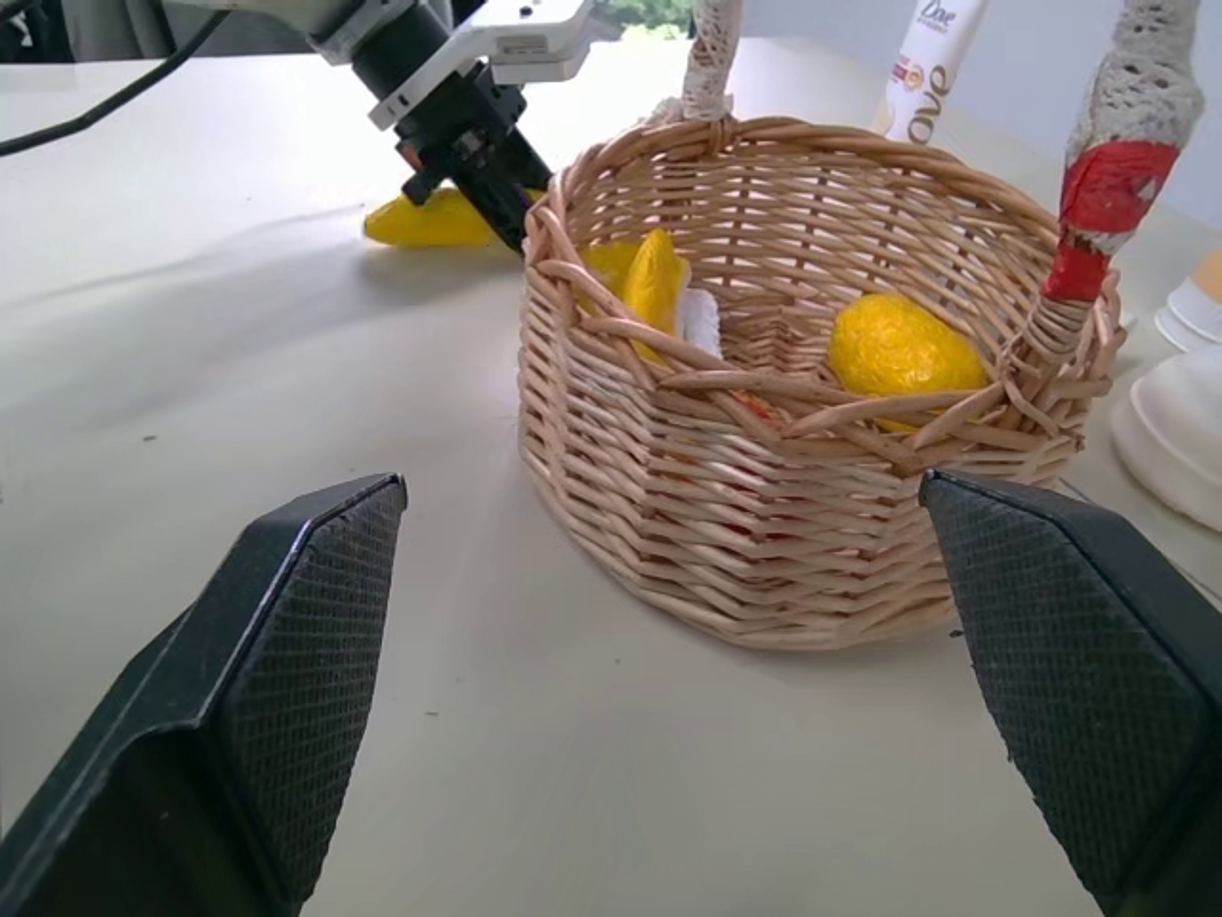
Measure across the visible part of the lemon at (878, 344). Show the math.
Real size ≈ 5.1 cm
Edge pixels: (828, 349), (963, 338)
Apparent size = sqrt((963 - 828)^2 + (349 - 338)^2) = 135 px
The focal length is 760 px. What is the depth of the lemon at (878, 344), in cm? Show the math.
Depth = focal length * real size / apparent size = 760 * 5.1 / 135 = 28.7 cm
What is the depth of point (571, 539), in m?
0.253
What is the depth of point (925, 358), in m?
0.282
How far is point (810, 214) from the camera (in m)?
0.320
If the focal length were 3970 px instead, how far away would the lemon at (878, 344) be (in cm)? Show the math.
Depth = focal length * real size / apparent size = 3970 * 5.1 / 135 = 150.0 cm
